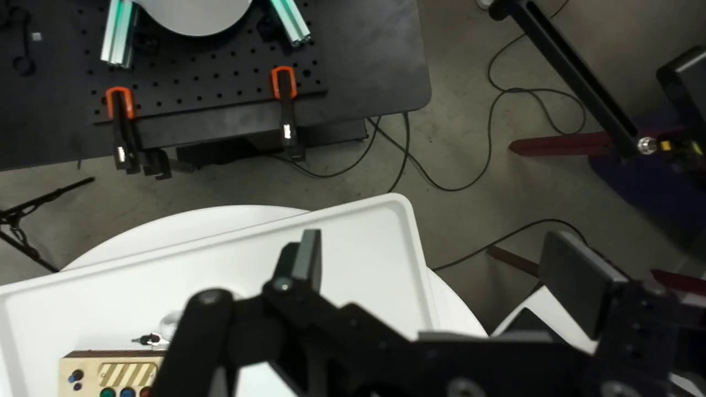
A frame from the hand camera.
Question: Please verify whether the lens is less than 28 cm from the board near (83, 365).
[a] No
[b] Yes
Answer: [a]

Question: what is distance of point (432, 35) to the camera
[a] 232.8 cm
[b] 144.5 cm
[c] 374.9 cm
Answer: [b]

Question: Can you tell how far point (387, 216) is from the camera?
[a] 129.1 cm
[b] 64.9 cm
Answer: [b]

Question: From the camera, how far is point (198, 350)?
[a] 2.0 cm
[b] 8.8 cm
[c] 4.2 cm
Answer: [b]

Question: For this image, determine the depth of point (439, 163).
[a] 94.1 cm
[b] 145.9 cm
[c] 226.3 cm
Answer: [b]

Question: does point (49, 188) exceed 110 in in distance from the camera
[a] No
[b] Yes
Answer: [a]

